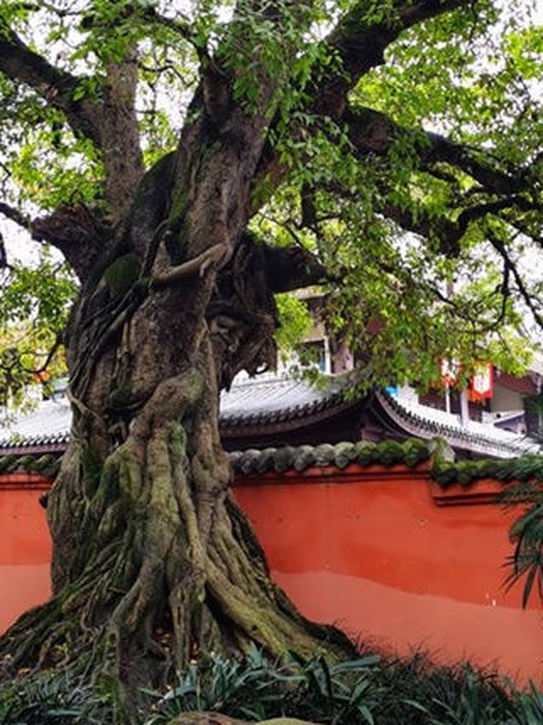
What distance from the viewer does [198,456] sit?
7886 mm

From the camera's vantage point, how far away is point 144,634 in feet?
21.5

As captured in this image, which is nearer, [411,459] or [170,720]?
[170,720]

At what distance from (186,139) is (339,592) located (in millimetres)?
3736

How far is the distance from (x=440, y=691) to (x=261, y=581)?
1938 mm

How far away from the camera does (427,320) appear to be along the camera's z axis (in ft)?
32.6

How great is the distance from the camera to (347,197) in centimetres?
849

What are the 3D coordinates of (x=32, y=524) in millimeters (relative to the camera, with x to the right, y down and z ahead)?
(-2220, 1499, 9573)

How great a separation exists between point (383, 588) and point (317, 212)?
3.95 m

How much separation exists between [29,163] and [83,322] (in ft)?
14.4

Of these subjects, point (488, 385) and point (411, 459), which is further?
point (488, 385)

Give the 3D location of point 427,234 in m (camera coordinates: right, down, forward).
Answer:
(1.51, -1.25, 10.06)

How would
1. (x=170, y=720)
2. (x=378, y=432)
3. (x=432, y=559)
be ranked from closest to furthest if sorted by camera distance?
(x=170, y=720) < (x=432, y=559) < (x=378, y=432)

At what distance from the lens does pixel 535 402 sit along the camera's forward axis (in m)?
5.94

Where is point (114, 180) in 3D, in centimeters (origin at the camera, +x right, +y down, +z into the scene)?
(-142, -164, 914)

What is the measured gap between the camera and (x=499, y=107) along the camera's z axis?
32.8 ft

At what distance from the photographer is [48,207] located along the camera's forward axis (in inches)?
440

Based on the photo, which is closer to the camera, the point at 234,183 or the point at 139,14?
the point at 139,14

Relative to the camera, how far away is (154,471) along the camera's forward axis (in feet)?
24.3

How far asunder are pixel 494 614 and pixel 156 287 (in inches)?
130

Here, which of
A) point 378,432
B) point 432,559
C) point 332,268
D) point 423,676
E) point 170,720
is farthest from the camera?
point 378,432

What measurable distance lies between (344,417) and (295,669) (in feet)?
23.6

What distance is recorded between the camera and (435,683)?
610 centimetres
